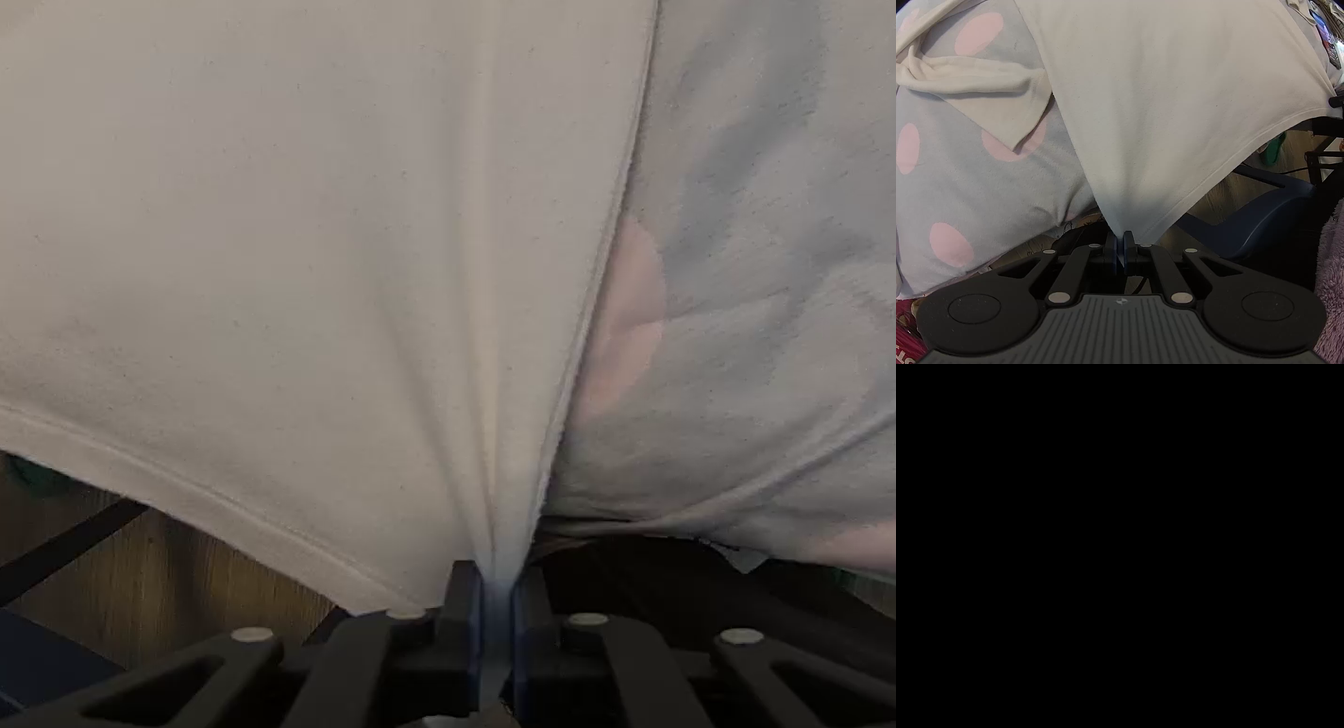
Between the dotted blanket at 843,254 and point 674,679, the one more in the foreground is point 674,679.
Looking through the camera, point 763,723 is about 6.3 cm away.
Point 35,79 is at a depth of 20.3 cm.
